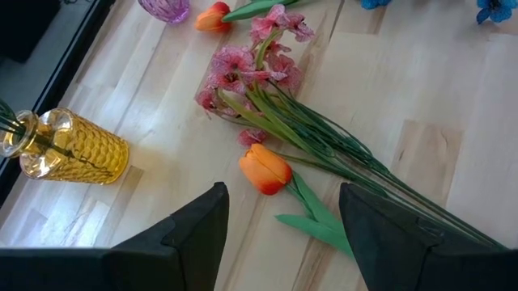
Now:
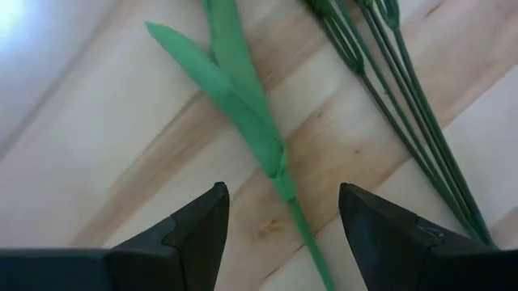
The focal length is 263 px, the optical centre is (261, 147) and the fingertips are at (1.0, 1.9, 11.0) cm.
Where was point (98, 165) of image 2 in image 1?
out of view
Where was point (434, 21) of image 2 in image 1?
[404, 160]
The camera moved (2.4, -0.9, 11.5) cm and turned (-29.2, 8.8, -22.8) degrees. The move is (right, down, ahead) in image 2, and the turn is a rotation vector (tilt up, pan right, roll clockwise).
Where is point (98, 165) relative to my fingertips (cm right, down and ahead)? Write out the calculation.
Match in image 1: out of view, so can't triangulate
Estimated depth ≈ 12.8 cm
Right of the camera = (x - centre x) · depth / focal length = (98 - 261) · 12.8 / 263 = -7.9 cm
Down from the camera = (y - centre y) · depth / focal length = (165 - 147) · 12.8 / 263 = 0.9 cm
Offset = (right, down, depth) - fingertips = (-7.9, 0.9, 12.8) - (1.0, 1.9, 11.0) = (-8.9, -1.0, 1.8) cm
Between the fingers? no
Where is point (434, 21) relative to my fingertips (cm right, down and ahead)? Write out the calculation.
Match in image 1: (404, 160)
Lens distortion: small
With the camera's turn undone = (404, 160) rotated by (29.2, -8.8, 22.8) degrees = (373, 74)
Disparity in x = 373 - 434 = -61 px
Pixels from centre = 373 - 261 = 112 px
Depth = (focal length · move right - pixels from centre · move ahead) / disparity = (263 · 2.4 - 112 · 11.5) / (-61) = (631.2 - 1288) / (-61) = -656.8 / (-61) = 10.8 cm
Right of the camera ≈ 7.2 cm
Down from the camera ≈ -5.3 cm
Offset = (right, down, depth) - fingertips = (7.2, -5.3, 10.8) - (1.0, 1.9, 11.0) = (6.2, -7.2, -0.2) cm
Between the fingers? no
